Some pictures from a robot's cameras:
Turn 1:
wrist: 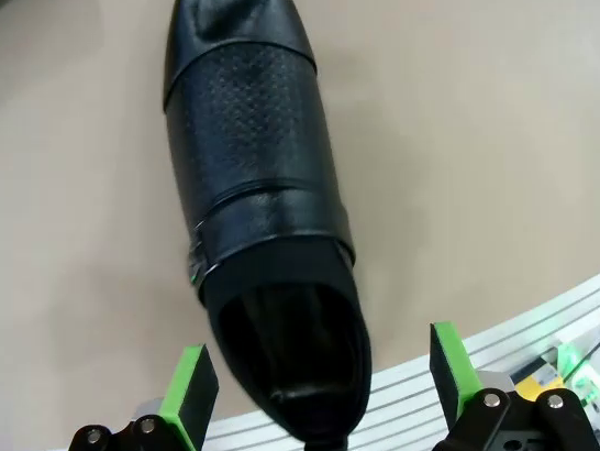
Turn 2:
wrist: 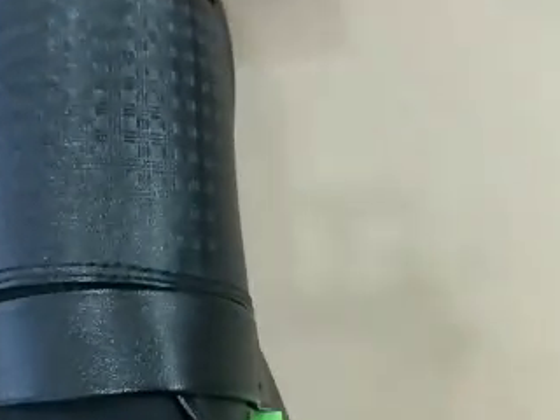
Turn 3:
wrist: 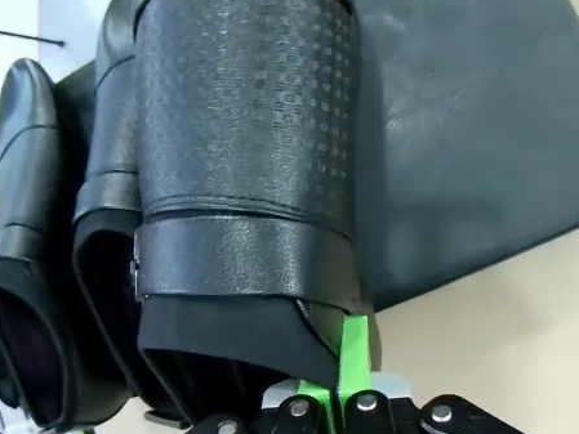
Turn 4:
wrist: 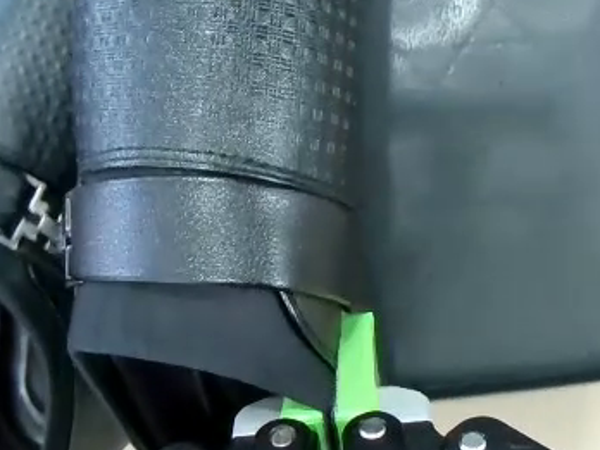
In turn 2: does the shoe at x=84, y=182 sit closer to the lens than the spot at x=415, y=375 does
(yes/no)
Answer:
Yes.
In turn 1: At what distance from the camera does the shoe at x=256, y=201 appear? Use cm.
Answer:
16.1
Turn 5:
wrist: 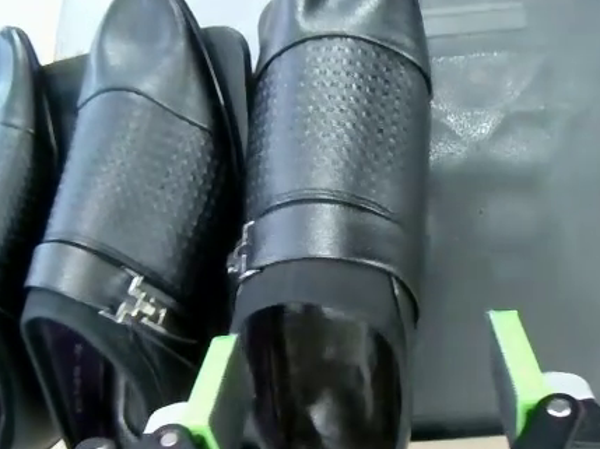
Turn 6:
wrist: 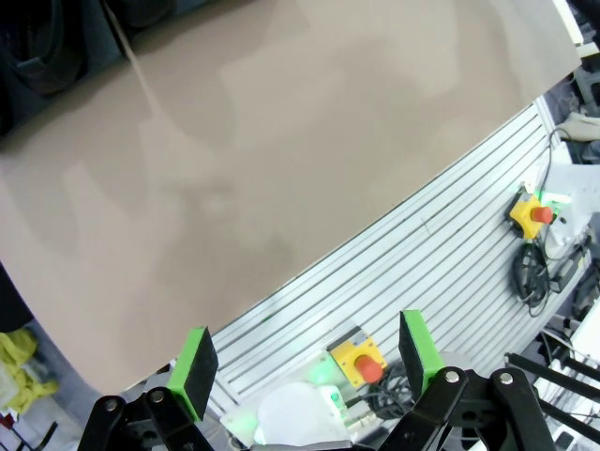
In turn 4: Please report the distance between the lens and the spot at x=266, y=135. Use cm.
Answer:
11.5
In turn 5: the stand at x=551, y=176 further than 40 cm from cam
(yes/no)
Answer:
No.
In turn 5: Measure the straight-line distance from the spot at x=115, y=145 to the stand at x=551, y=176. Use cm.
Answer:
21.2
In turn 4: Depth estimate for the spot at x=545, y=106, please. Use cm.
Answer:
22.0
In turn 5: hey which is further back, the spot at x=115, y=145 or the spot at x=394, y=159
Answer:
spot at x=115, y=145
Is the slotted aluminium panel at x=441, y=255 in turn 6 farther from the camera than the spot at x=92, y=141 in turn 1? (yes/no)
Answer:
Yes.
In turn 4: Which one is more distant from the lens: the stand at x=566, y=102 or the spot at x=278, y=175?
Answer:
stand at x=566, y=102
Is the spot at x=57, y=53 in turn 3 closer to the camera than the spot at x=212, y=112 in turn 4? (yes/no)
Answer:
No.
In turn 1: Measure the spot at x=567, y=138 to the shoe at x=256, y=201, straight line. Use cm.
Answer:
24.0
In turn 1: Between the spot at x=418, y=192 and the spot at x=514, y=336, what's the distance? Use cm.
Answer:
33.5
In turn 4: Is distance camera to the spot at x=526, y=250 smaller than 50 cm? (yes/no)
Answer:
Yes.
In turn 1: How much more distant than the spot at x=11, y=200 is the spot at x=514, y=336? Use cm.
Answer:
23.1
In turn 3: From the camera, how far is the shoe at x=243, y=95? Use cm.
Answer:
12.1
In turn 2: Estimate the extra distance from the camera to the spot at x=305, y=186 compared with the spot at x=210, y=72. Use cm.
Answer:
27.2
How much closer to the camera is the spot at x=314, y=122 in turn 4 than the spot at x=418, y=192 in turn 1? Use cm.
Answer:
12.8
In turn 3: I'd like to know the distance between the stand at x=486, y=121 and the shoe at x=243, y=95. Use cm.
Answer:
19.3
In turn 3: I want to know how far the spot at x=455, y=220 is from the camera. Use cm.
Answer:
27.1
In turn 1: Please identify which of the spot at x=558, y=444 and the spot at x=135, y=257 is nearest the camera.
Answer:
spot at x=558, y=444
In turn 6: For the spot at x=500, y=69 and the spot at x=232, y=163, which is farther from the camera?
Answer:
spot at x=500, y=69
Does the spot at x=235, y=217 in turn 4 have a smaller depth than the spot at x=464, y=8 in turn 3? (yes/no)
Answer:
Yes.
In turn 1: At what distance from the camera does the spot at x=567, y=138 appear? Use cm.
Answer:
24.7
